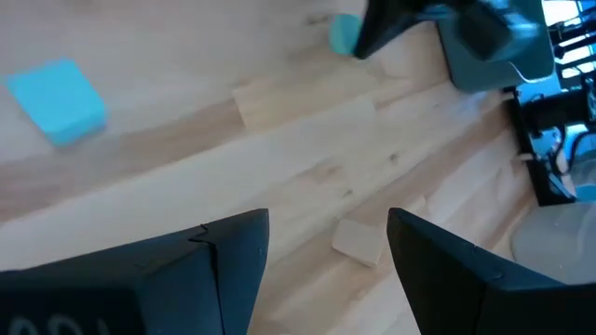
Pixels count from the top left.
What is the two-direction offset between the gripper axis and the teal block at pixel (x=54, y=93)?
Go 128 mm left and 41 mm up.
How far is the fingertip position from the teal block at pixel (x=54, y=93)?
I'd put it at 143 mm.
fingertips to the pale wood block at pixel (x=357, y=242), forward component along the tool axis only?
Still 128 mm.
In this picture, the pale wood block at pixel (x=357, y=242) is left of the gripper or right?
The answer is right.
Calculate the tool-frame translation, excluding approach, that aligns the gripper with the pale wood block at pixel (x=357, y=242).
You'd move 38 mm right and 92 mm down.
